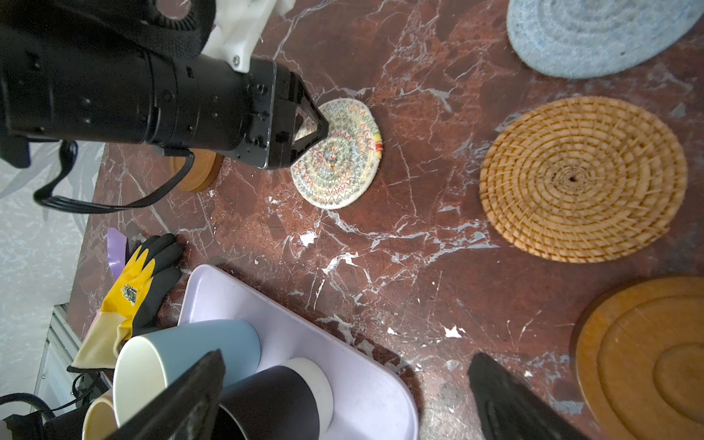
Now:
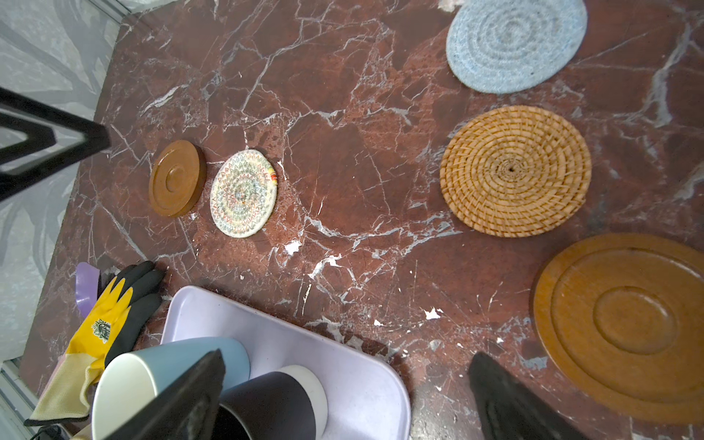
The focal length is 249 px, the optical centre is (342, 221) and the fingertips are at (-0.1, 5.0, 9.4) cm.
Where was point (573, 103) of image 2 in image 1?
[675, 98]
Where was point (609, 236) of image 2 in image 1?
[695, 280]
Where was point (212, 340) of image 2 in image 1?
[225, 324]
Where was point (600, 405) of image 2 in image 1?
out of view
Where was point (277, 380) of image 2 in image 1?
[282, 376]
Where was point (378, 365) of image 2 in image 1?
[387, 375]
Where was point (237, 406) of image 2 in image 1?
[238, 406]
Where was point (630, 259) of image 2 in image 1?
out of view
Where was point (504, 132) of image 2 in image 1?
[570, 130]
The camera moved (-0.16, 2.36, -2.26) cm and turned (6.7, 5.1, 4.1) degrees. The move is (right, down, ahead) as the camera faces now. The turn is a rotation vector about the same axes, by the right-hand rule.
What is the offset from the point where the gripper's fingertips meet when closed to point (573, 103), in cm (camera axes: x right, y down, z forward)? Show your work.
Same point in image 1: (675, 98)
Lens distortion: small
Without the rotation = (675, 98) rotated by (-6.7, -5.1, -4.1) degrees = (599, 123)
Shift in x = 599 − 573 = 26 px
Pixels from centre = 599 − 342 = 257 px
Depth = (focal length × move right − pixels from centre × move ahead) / shift = (249 × (-0.16) − 257 × (-2.26)) / 26 = (-39.84 − (-580.82)) / 26 = 540.98 / 26 = 20.8 cm
Right of the camera ≈ 19.4 cm
Down from the camera ≈ -9.2 cm
Offset = (right, down, depth) − fingertips = (19.4, -9.2, 20.8) − (-0.1, 5.0, 9.4) = (19.5, -14.2, 11.4) cm
Between the fingers? no
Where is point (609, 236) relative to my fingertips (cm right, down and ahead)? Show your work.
Same point in image 1: (695, 280)
Lens distortion: small
Without the rotation = (695, 280) rotated by (-6.7, -5.1, -4.1) degrees = (647, 280)
Shift in y = 280 − 236 = 44 px
Pixels from centre = 280 − 221 = 59 px
Depth = (focal length × move down − pixels from centre × move ahead) / shift = (249 × 2.36 − 59 × (-2.26)) / 44 = (587.64 − (-133.34)) / 44 = 720.98 / 44 = 16.4 cm
Right of the camera = (x − centre x) × depth / focal length = (609 − 342) × 16.4 / 249 = 17.6 cm
Down from the camera = (y − centre y) × depth / focal length = (236 − 221) × 16.4 / 249 = 1.0 cm
Offset = (right, down, depth) − fingertips = (17.6, 1.0, 16.4) − (-0.1, 5.0, 9.4) = (17.7, -4.0, 7.0) cm
Between the fingers? no
